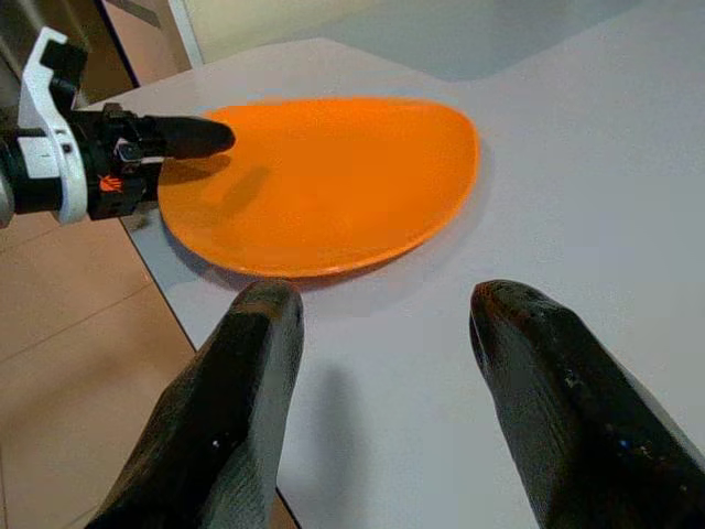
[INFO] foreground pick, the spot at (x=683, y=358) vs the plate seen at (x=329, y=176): spot at (x=683, y=358)
